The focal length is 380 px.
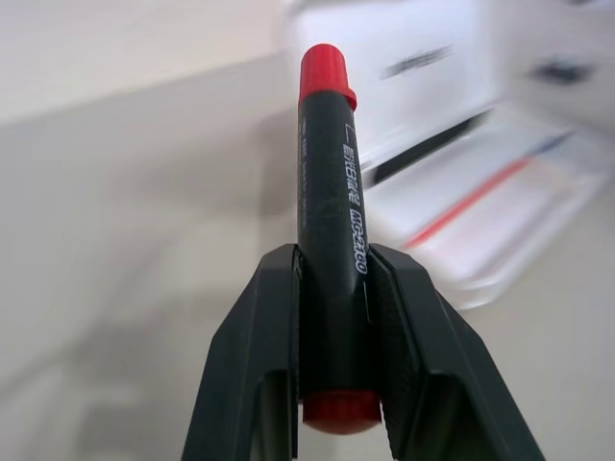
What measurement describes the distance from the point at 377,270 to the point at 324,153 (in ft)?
0.151

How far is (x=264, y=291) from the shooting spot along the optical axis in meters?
0.073

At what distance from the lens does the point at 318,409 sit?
2.89 inches

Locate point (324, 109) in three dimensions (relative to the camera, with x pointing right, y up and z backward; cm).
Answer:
(0.6, 4.1, -12.8)

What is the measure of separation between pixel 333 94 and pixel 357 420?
105 mm

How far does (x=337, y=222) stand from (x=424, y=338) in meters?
0.041

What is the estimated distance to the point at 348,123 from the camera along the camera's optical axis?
5.03 inches

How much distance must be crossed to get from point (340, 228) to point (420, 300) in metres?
0.031

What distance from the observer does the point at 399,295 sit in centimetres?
7.1

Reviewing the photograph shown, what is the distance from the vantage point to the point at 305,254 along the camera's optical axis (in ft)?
0.308

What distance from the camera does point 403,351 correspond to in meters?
0.063

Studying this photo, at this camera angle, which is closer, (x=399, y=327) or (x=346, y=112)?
(x=399, y=327)

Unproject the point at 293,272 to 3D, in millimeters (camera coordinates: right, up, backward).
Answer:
(-3, -8, -80)

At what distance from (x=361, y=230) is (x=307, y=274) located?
0.065ft

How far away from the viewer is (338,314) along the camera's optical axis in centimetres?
8.0

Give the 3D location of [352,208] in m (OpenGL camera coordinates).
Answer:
(0.012, 0.006, -0.101)

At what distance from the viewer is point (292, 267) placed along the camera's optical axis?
3.23 inches

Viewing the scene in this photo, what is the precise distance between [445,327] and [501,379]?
0.46 inches

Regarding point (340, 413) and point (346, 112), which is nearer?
point (340, 413)

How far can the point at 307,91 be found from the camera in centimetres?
13.9
